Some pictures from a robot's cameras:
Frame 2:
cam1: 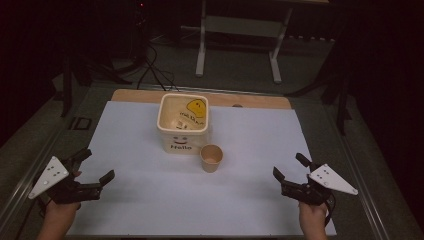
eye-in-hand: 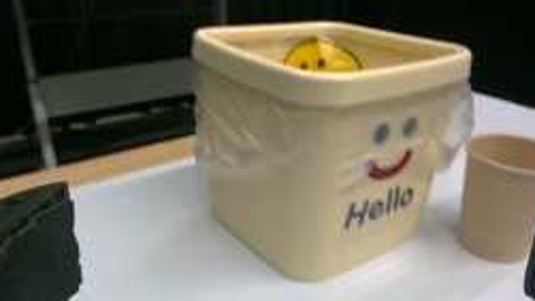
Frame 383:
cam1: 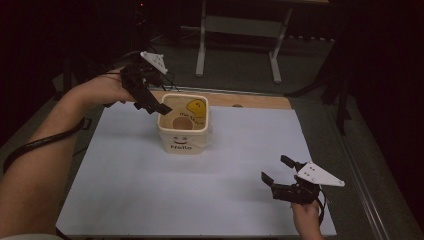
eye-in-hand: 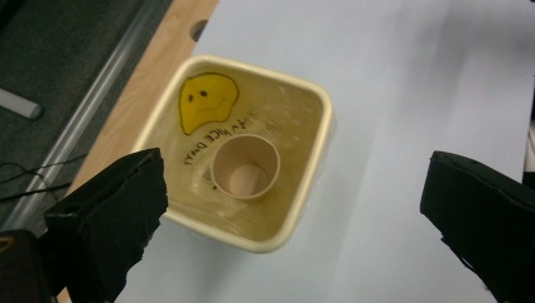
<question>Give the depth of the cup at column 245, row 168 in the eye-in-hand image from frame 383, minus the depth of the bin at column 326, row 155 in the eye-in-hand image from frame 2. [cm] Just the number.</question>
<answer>10.3</answer>
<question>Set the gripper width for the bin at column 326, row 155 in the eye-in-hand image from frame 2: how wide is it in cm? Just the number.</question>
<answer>20.5</answer>
